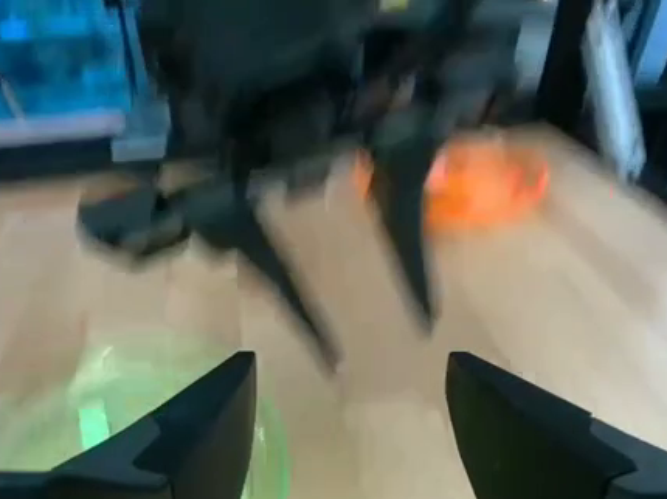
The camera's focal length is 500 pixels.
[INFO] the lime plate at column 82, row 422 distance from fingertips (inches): 7.6
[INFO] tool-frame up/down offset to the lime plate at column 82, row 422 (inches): down: 3.8
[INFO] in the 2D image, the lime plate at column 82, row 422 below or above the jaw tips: below
